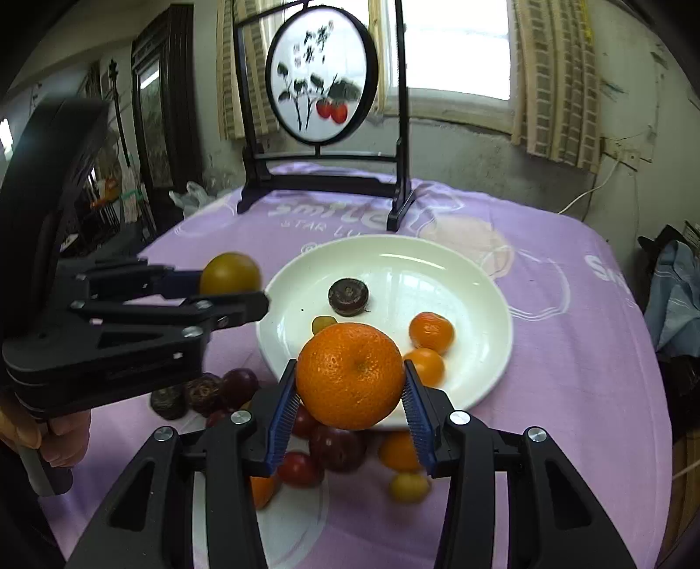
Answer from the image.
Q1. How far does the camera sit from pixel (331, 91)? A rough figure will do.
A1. About 14in.

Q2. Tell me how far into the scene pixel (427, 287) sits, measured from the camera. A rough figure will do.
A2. About 12in.

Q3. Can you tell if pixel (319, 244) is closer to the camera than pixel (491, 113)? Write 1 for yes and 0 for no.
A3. 1

